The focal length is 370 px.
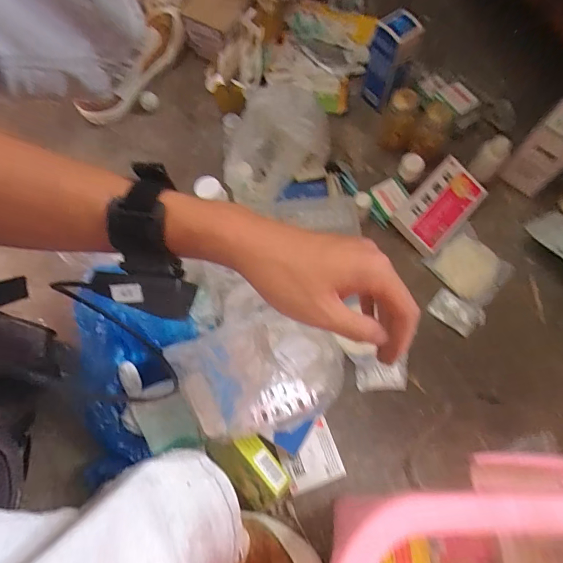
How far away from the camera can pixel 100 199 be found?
238 mm

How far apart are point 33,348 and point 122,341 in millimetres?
101

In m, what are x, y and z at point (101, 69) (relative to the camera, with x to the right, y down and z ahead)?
(-0.255, -0.300, 0.530)

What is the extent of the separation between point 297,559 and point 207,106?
26.71 inches

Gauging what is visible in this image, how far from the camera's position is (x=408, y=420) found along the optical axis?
487 mm

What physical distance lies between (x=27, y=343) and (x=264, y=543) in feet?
1.165

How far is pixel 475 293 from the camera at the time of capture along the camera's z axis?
53.5 centimetres

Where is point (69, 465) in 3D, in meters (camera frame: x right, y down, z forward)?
(-0.272, 0.237, 0.480)

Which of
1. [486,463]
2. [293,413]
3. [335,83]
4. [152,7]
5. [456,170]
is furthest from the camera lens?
[152,7]

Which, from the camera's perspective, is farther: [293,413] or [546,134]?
[546,134]

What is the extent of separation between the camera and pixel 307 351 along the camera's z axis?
462mm

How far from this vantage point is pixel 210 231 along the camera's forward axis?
236mm

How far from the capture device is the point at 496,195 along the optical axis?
0.560 m

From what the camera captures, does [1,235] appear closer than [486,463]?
Yes

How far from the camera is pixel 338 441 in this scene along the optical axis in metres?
0.479

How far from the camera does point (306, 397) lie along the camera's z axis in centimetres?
44.3

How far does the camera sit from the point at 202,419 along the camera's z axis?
41.9 cm

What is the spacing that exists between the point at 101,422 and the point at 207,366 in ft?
0.442

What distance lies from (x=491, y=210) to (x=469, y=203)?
0.111 feet

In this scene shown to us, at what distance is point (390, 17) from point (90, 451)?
74.8cm

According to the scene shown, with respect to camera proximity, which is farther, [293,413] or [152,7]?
[152,7]

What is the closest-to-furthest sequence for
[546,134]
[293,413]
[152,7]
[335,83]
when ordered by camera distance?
[293,413], [546,134], [335,83], [152,7]

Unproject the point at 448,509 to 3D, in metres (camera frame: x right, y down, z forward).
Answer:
(0.098, 0.134, 0.221)
